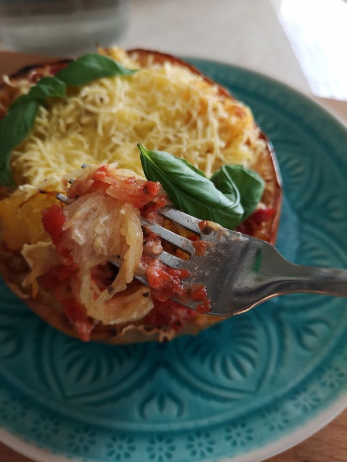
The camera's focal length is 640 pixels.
What length does the basil leaf located at 190,188 have? Give it in meters.
0.046 meters

